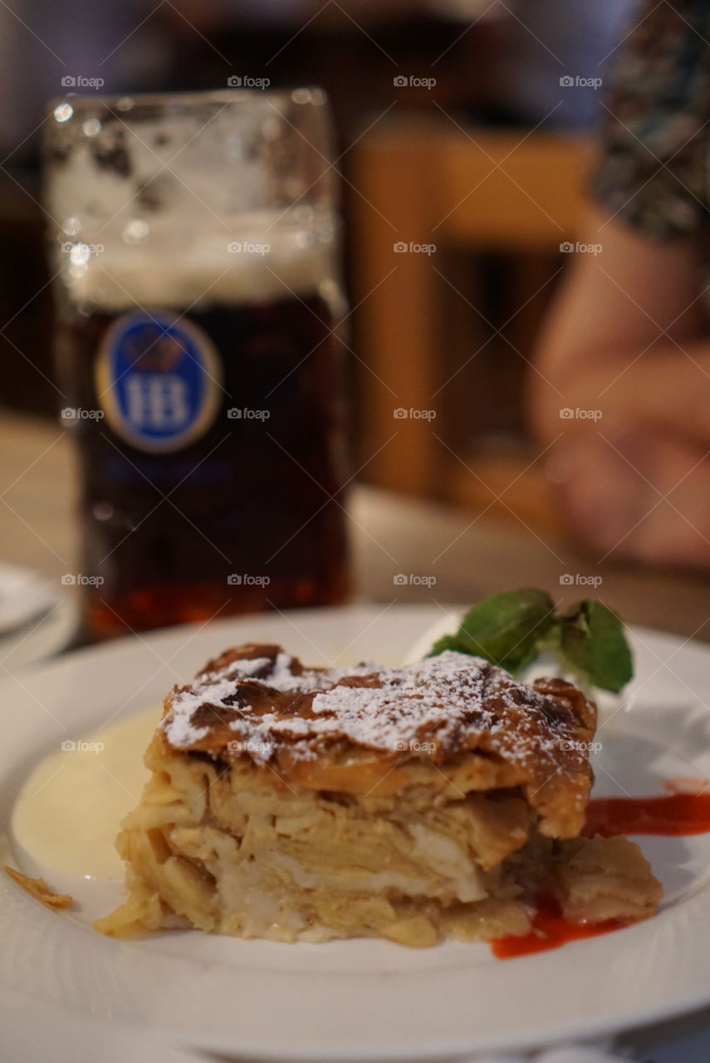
Q: How long would the apple filling layer at (369, 807) be if I held it up to a ruler? I need it in cm. Format: JSON
A: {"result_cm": 10.9}
Q: How long would the golden brown crust at (391, 726) be if I held it up to a ruler? I need it in cm. Format: JSON
A: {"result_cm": 9.1}
Q: How long would the mint sprig at (540, 630) be if I held it up to a ruler? I need it in cm. Format: JSON
A: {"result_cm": 4.8}
Q: How long would the glass beer mug at (198, 352) be if I held it up to a ruler? I need it in cm. Format: JSON
A: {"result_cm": 15.2}
Q: Judging by the image, how wide do you think the glass beer mug at (198, 352) is? I need it in cm. Format: JSON
A: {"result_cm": 8.2}
